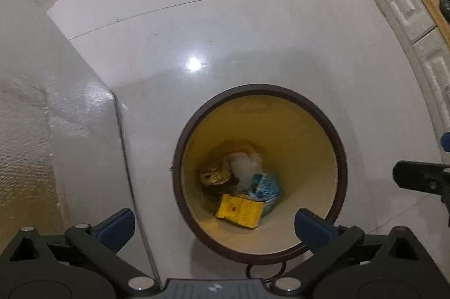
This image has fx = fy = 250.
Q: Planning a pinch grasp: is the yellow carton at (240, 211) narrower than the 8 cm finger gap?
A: yes
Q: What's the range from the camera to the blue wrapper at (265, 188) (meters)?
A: approximately 0.503 m
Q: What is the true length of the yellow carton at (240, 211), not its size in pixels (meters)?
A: approximately 0.093 m
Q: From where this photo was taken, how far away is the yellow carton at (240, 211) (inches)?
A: approximately 19.3 in
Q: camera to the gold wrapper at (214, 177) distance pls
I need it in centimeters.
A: approximately 49.8 cm
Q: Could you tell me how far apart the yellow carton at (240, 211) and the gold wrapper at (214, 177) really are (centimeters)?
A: approximately 8.7 cm
